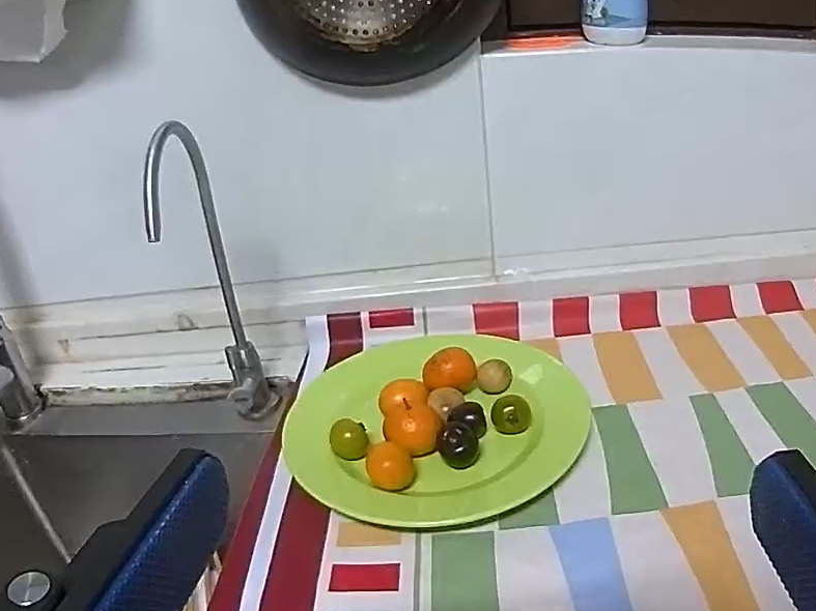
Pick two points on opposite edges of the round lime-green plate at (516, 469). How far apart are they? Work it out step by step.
Actual size ≈ 21.8 cm
Edges: (282, 448), (590, 414)
Size in pixels = sqrt((590 - 282)^2 + (448 - 414)^2) = 310 px
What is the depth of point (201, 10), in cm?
47.4
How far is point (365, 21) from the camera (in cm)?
45.7
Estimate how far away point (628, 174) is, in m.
0.571
